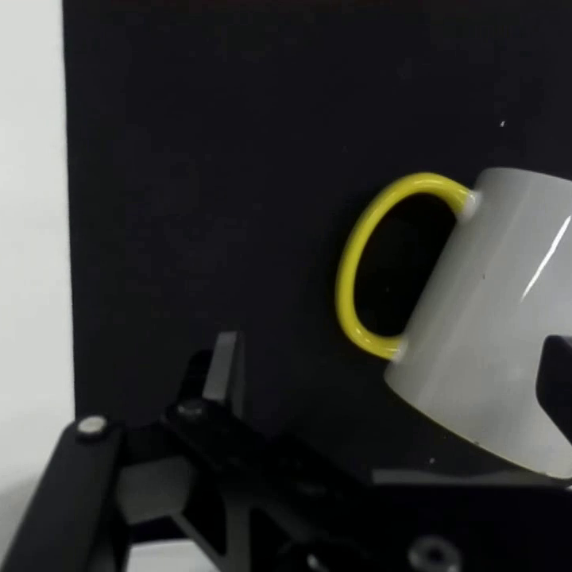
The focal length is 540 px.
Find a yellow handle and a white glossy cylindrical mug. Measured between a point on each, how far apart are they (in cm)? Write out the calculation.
Yellow handle: pixel (430, 183), depth ≈ 21.1 cm
White glossy cylindrical mug: pixel (561, 263), depth ≈ 18.4 cm
Offset in the image plane ≈ 4.9 cm
Depth offset = 21.1 - 18.4 = 2.7 cm
Straight-line distance = √(offset in the image plane² + depth offset²) = √(4.9² + 2.7²) = 5.6 cm
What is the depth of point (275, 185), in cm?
20.9
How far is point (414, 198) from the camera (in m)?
0.234
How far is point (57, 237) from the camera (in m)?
0.185
